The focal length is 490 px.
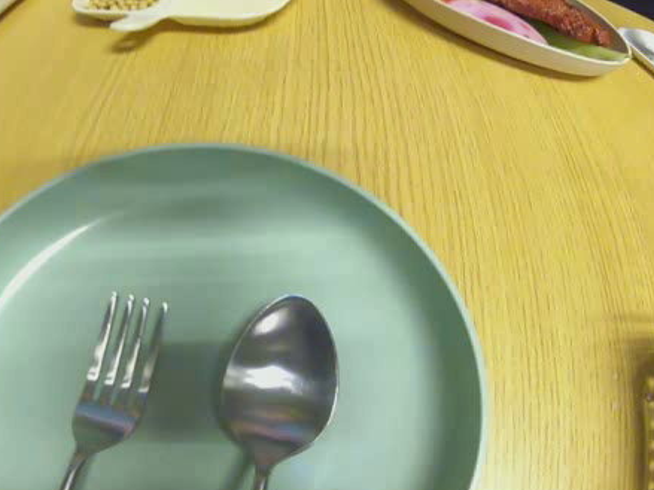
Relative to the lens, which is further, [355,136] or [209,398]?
[355,136]

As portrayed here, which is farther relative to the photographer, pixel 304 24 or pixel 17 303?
pixel 304 24

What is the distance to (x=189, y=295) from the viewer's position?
17.5 centimetres

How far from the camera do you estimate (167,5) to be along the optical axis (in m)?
0.273

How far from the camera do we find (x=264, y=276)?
0.183 m

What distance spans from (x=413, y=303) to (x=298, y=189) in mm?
65

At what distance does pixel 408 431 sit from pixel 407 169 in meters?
0.136

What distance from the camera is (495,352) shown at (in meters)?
0.185

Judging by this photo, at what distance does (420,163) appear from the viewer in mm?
233

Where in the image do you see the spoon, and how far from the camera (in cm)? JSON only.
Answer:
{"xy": [276, 386], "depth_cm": 15.0}

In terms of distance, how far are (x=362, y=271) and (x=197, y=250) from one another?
0.209 ft

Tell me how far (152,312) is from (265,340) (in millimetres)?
46

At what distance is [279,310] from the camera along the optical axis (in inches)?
6.54

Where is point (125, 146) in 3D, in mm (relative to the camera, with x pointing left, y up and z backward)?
(93, 59, -219)

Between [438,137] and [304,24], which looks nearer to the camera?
[438,137]

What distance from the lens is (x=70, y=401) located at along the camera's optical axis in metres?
0.147

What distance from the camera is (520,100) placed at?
27.9 centimetres

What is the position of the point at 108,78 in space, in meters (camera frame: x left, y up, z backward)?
(0.118, 0.118, -0.248)
